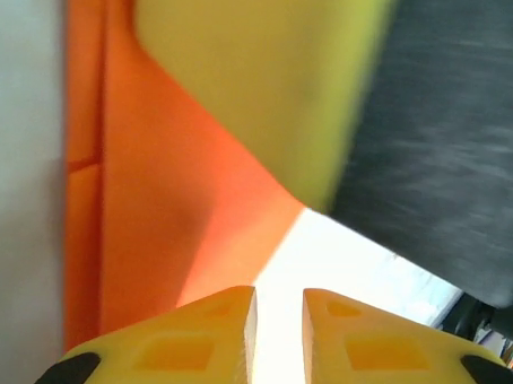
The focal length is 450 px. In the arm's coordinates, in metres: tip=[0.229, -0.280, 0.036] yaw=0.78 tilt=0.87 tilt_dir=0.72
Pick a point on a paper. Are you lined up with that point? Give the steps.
Paper: at (172, 199)
Going straight down, the gripper lands at: (209, 259)
Error right in the picture ≈ -0.009 m
Error up in the picture ≈ 0.021 m
Picture right, in the arm's axes = (cos(yaw), sin(yaw)) = (cos(0.78), sin(0.78)) = (0.711, 0.703)
Picture up, in the arm's axes = (-sin(yaw), cos(yaw)) = (-0.703, 0.711)
Move = error right × picture right + error up × picture up = -0.009 × (0.711, 0.703) + 0.021 × (-0.703, 0.711) = (-0.021, 0.009) m
Target = tip + move = (0.229, -0.280) + (-0.021, 0.009) = (0.208, -0.271) m
Distance to move = √((-0.021)² + 0.009²) = 0.023 m
Lined up (within 0.02 m)? 0.023 ≥ 0.02, so no
